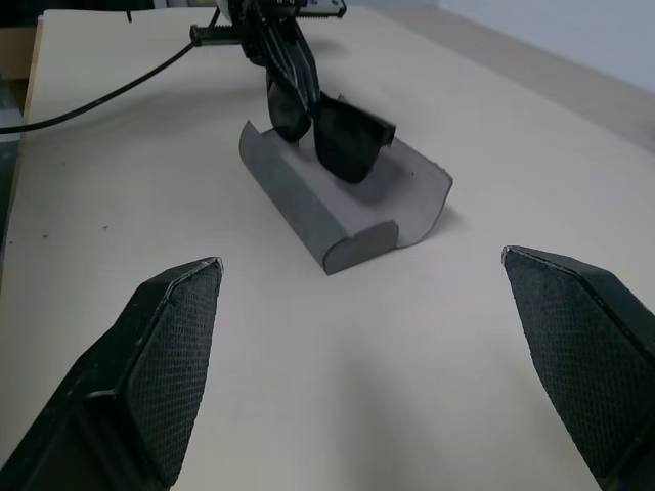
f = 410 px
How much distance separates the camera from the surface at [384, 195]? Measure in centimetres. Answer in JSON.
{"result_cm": 30.7}
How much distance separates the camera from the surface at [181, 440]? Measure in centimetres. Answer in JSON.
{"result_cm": 7.1}
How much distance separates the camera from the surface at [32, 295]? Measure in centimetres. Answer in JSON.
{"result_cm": 23.2}
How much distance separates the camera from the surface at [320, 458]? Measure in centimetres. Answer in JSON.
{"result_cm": 17.1}
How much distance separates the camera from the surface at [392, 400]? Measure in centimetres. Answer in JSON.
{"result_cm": 19.3}
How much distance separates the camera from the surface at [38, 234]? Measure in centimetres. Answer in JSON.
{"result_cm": 26.9}
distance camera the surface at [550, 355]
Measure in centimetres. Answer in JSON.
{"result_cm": 8.1}
